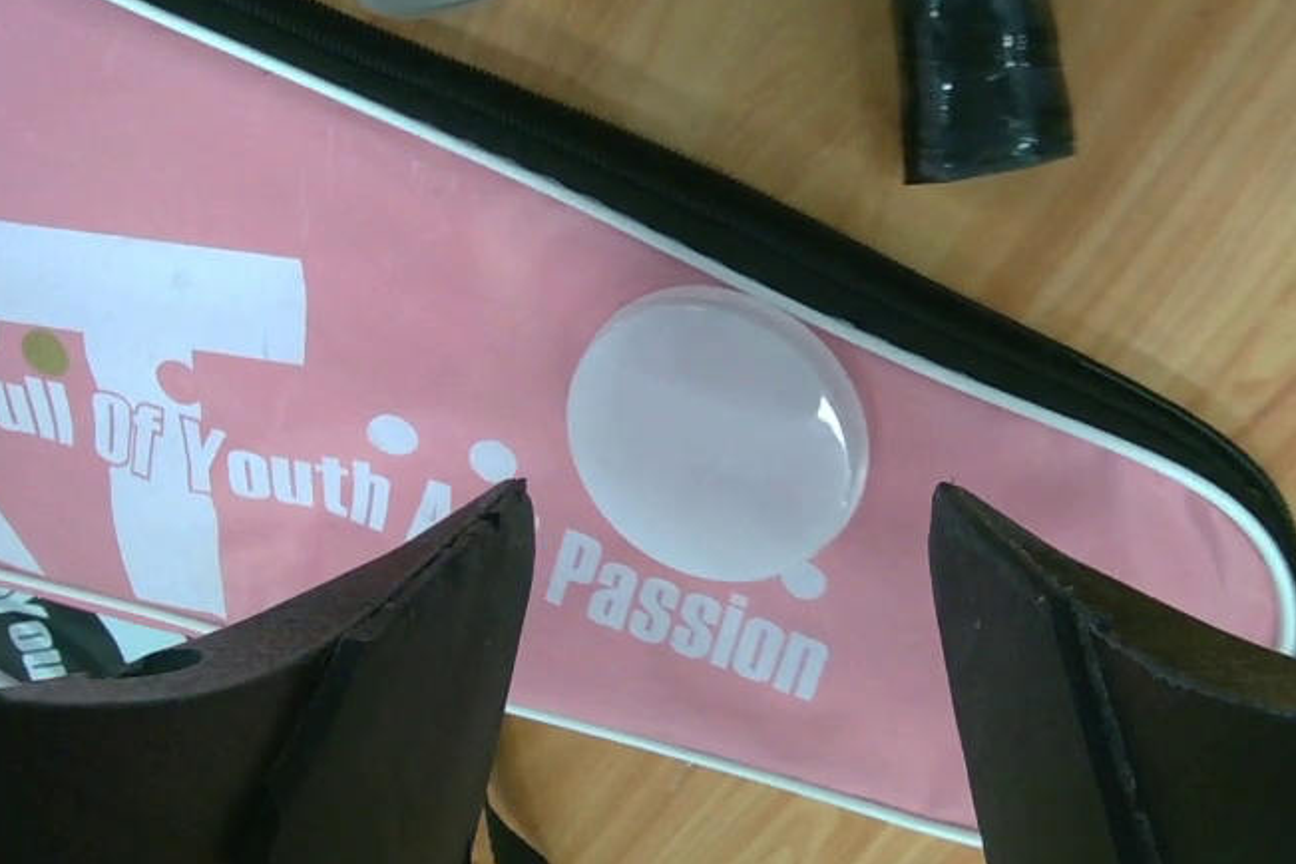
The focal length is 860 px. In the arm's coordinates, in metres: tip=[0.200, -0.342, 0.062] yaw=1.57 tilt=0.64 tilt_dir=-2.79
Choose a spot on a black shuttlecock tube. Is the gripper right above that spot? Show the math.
Black shuttlecock tube: at (988, 120)
Going straight down, the gripper lands at: (764, 445)
Error right in the picture ≈ 0.038 m
Error up in the picture ≈ 0.063 m
Picture right, in the arm's axes = (cos(yaw), sin(yaw)) = (cos(1.57), sin(1.57)) = (0.001, 1.000)
Picture up, in the arm's axes = (-sin(yaw), cos(yaw)) = (-1.000, 0.001)
Move = error right × picture right + error up × picture up = 0.038 × (0.001, 1.000) + 0.063 × (-1.000, 0.001) = (-0.063, 0.038) m
New position = tip + move = (0.200, -0.342) + (-0.063, 0.038) = (0.137, -0.304) m
Distance to move = √((-0.063)² + 0.038²) = 0.074 m
Lined up (within 0.02 m)? 0.074 ≥ 0.02, so no
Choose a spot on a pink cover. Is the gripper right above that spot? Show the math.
Pink cover: at (204, 271)
Going straight down, the gripper lands at: (764, 445)
Error right in the picture ≈ -0.128 m
Error up in the picture ≈ 0.030 m
Picture right, in the arm's axes = (cos(yaw), sin(yaw)) = (cos(1.57), sin(1.57)) = (0.001, 1.000)
Picture up, in the arm's axes = (-sin(yaw), cos(yaw)) = (-1.000, 0.001)
Move = error right × picture right + error up × picture up = -0.128 × (0.001, 1.000) + 0.030 × (-1.000, 0.001) = (-0.030, -0.128) m
New position = tip + move = (0.200, -0.342) + (-0.030, -0.128) = (0.170, -0.470) m
Distance to move = √((-0.030)² + (-0.128)²) = 0.131 m
Lined up (within 0.02 m)? 0.131 ≥ 0.02, so no
